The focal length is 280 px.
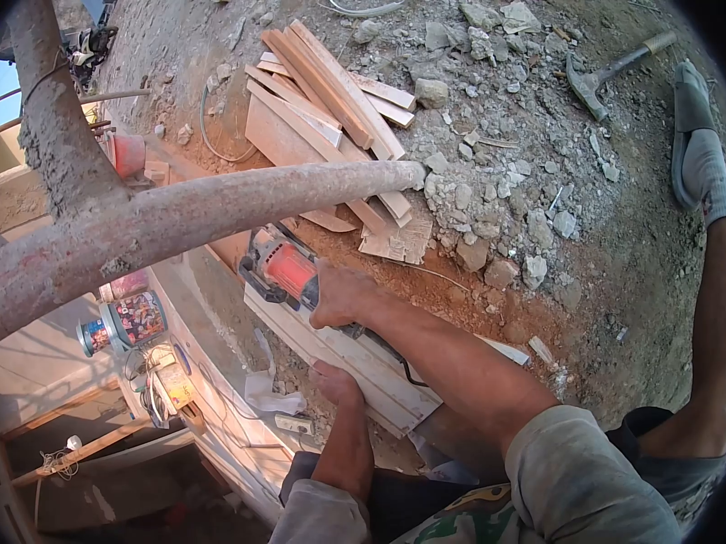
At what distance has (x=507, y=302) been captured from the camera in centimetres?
42.0

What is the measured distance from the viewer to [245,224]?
163mm

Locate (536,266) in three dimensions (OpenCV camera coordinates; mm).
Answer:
(261, -10, 361)

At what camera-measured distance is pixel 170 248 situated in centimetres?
12.1

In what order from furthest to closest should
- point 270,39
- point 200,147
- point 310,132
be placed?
point 200,147
point 270,39
point 310,132

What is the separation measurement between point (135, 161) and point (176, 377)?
130.2cm

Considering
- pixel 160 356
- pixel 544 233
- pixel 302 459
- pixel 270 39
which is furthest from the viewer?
pixel 160 356

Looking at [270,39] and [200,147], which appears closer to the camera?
[270,39]

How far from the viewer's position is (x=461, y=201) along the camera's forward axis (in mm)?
386

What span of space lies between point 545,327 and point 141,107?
2.222 m

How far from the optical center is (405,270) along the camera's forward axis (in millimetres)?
514

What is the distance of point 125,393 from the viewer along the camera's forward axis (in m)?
1.451

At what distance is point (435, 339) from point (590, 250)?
306mm

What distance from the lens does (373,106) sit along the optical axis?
15.98 inches

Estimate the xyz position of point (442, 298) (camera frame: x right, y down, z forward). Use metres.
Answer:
(0.144, 0.047, 0.490)

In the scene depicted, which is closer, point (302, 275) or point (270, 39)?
point (302, 275)

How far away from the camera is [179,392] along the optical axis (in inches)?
53.84

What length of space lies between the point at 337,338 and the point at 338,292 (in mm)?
192

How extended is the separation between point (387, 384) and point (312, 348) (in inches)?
6.91

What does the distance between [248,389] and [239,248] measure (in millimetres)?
512

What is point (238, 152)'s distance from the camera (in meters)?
0.736

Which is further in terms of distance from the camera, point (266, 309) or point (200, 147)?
point (200, 147)

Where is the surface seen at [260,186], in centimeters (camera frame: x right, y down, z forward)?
(-6.5, -5.5, 16.6)
